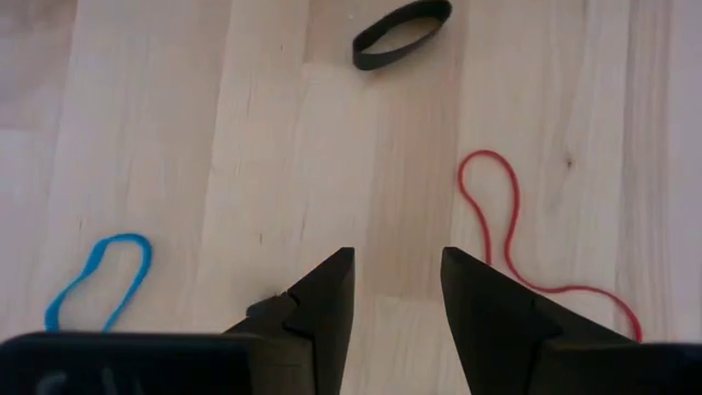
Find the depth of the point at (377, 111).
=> I'd estimate 8.0 inches.
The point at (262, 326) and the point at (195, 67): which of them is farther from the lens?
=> The point at (195, 67) is deeper.
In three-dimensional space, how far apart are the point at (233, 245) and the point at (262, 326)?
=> I'd say 5.9 inches.
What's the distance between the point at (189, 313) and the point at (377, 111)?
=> About 6.1 inches apart.
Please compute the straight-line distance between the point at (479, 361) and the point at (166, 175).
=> roughly 7.6 inches
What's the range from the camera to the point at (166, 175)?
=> Approximately 8.0 inches.
